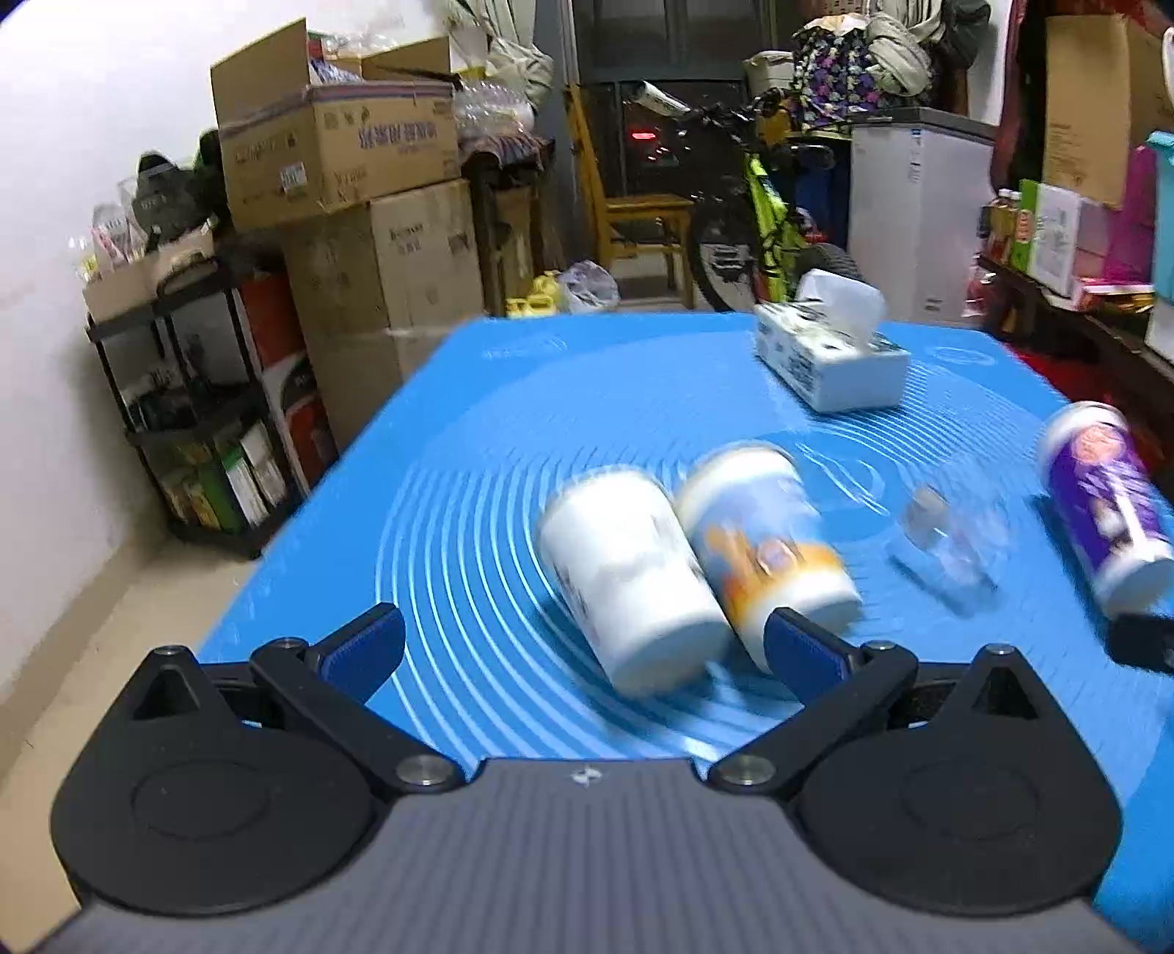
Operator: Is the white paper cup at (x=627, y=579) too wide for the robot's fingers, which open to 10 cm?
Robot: Nope.
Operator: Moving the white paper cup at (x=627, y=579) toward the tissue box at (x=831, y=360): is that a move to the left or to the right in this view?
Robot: Right.
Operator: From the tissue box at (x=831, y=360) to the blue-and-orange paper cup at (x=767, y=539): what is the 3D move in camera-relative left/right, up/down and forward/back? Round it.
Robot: 11 cm left, 11 cm down, 16 cm back.
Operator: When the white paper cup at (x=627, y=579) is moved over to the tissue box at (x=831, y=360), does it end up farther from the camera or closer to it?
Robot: Farther.
